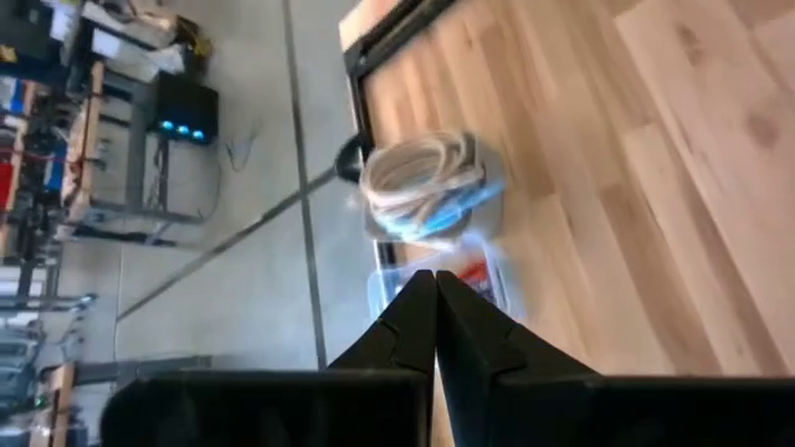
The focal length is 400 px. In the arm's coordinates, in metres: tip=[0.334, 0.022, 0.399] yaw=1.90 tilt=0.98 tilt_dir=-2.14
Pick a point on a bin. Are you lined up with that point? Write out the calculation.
Bin: pixel (429, 186)
Where the gripper would land if lowered straight down: (693, 353)
Offset right in the picture ≈ -0.197 m
Offset up in the picture ≈ 0.187 m
Picture right, in the arm's axes = (cos(yaw), sin(yaw)) = (cos(1.90), sin(1.90)) = (-0.323, 0.946)
Picture up, in the arm's axes = (-sin(yaw), cos(yaw)) = (-0.946, -0.323)
Move = offset right · picture right + offset up · picture up = -0.197 · (-0.323, 0.946) + 0.187 · (-0.946, -0.323) = (-0.113, -0.247) m
Goal = tip + move = (0.334, 0.022) + (-0.113, -0.247) = (0.221, -0.225) m
Length of the move = √((-0.113)² + (-0.247)²) = 0.272 m
Lined up (within 0.02 m)? 0.272 ≥ 0.02, so no
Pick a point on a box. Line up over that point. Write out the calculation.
Box: pixel (477, 271)
Where the gripper would land if lowered straight down: (693, 353)
Offset right in the picture ≈ -0.218 m
Offset up in the picture ≈ 0.114 m
Picture right, in the arm's axes = (cos(yaw), sin(yaw)) = (cos(1.90), sin(1.90)) = (-0.323, 0.946)
Picture up, in the arm's axes = (-sin(yaw), cos(yaw)) = (-0.946, -0.323)
Move = offset right · picture right + offset up · picture up = -0.218 · (-0.323, 0.946) + 0.114 · (-0.946, -0.323) = (-0.037, -0.243) m
Goal = tip + move = (0.334, 0.022) + (-0.037, -0.243) = (0.297, -0.221) m
Length of the move = √((-0.037)² + (-0.243)²) = 0.246 m
Lined up before moving (within 0.02 m)? 0.246 ≥ 0.02, so no
